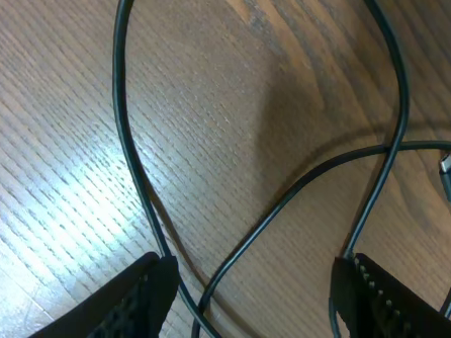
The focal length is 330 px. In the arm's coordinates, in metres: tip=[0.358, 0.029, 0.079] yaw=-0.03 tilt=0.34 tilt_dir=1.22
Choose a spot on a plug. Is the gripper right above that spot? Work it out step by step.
Plug: pixel (449, 176)
Spot straight below the gripper: (236, 195)
Offset right in the image ≈ 0.123 m
Offset up in the image ≈ 0.011 m
Image right, in the arm's axes = (cos(yaw), sin(yaw)) = (cos(-0.03), sin(-0.03)) = (1.000, -0.030)
Image up, in the arm's axes = (-sin(yaw), cos(yaw)) = (0.030, 1.000)
Move = offset right × image right + offset up × image up = 0.123 × (1.000, -0.030) + 0.011 × (0.030, 1.000) = (0.123, 0.007) m
Target = tip + move = (0.358, 0.029) + (0.123, 0.007) = (0.481, 0.036) m
Length of the move = √(0.123² + 0.007²) = 0.123 m
Lined up (within 0.02 m)? 0.123 ≥ 0.02, so no
